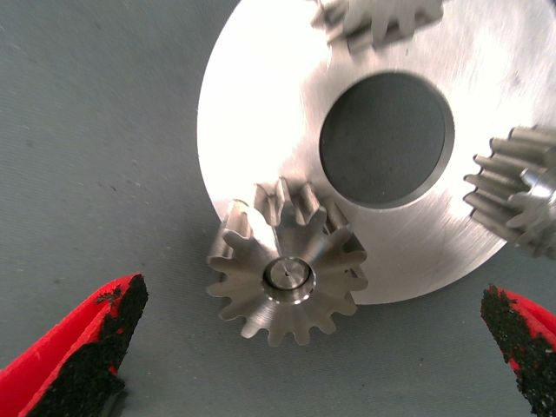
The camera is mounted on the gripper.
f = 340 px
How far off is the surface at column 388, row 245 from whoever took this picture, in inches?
5.5 inches
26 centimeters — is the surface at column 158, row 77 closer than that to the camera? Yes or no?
yes
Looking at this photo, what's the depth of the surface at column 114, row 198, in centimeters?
13.4 centimeters
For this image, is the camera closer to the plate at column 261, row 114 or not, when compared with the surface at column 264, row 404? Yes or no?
yes
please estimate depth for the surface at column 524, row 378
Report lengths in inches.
3.1 inches
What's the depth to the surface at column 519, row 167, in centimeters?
11.7 centimeters
